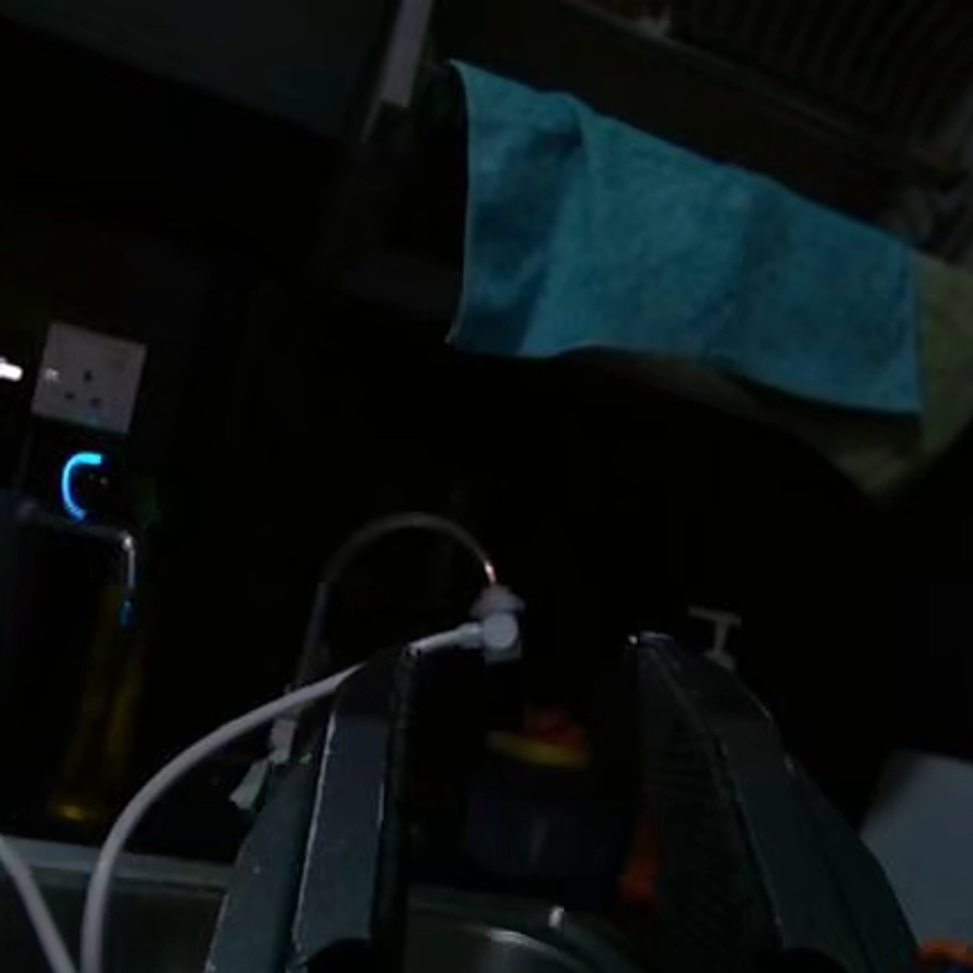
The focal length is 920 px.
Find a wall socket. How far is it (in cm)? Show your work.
Location: (85, 387)
Opposite edges: (42, 367), (138, 389)
Span in pixels = √((138 − 42)² + (389 − 367)²) = 98 px
Physical span ≈ 7.7 cm
Distance from the camera = focal length × physical span / span in pixels = 920 × 7.7 / 98 = 72.3 cm
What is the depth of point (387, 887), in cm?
7.2
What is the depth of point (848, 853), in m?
0.07
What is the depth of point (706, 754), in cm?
8.3
